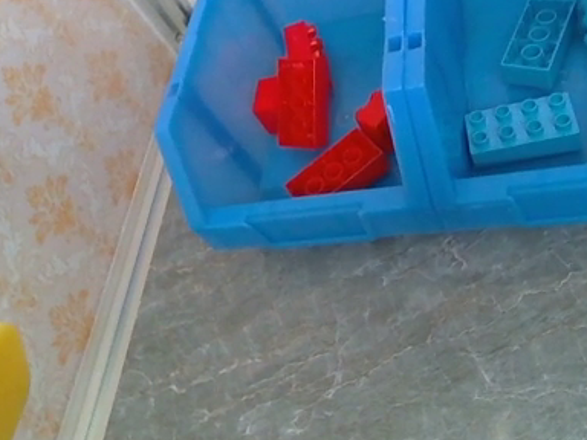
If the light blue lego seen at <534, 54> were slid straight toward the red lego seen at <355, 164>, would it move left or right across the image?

left

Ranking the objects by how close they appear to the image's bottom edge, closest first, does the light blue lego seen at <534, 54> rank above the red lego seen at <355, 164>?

no

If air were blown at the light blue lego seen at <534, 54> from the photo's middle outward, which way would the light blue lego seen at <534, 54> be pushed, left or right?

right

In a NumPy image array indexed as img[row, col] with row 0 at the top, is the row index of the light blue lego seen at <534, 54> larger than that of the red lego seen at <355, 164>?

no

